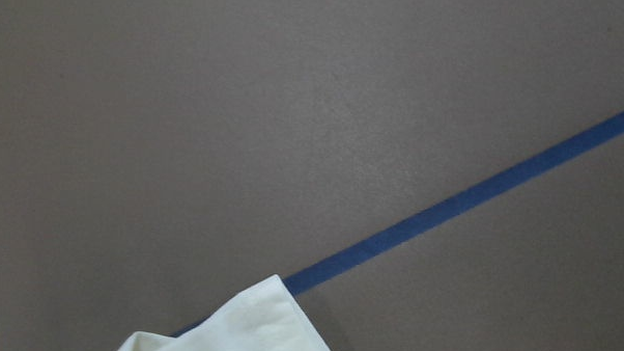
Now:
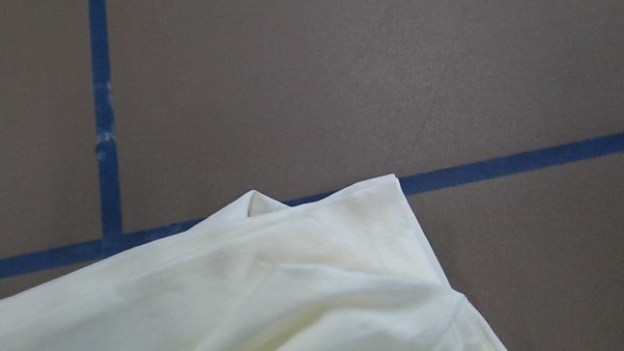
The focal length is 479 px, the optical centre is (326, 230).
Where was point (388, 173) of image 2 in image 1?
[272, 274]
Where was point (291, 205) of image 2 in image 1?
[177, 335]
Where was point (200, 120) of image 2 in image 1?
[72, 271]
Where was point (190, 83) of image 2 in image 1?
[57, 234]
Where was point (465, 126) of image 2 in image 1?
[338, 209]
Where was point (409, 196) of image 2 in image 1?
[296, 297]
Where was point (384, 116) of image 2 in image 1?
[256, 220]
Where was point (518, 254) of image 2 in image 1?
[417, 330]
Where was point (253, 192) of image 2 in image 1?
[137, 334]
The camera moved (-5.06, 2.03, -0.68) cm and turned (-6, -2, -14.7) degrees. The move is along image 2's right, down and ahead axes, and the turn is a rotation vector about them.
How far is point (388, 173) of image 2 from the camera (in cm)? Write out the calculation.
In image 1: (272, 274)
Lens distortion: small
Corrected for the turn = (272, 274) rotated by (6, 2, 14.7) degrees = (286, 211)
Parallax in x = 286 - 388 = -102 px
Pixels from centre = 286 - 326 = -40 px
Depth = (focal length * move right - pixels from centre * move ahead) / parallax = (479 * (-5.06) - (-40) * (-0.68)) / (-102) = (-2423.74 - 27.2) / (-102) = -2450.94 / (-102) = 24.0 cm
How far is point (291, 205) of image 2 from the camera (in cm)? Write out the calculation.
In image 1: (177, 335)
Lens distortion: small
Corrected for the turn = (177, 335) rotated by (6, 2, 14.7) degrees = (182, 245)
Parallax in x = 182 - 291 = -109 px
Pixels from centre = 182 - 326 = -144 px
Depth = (focal length * move right - pixels from centre * move ahead) / parallax = (479 * (-5.06) - (-144) * (-0.68)) / (-109) = (-2423.74 - 97.92) / (-109) = -2521.66 / (-109) = 23.1 cm
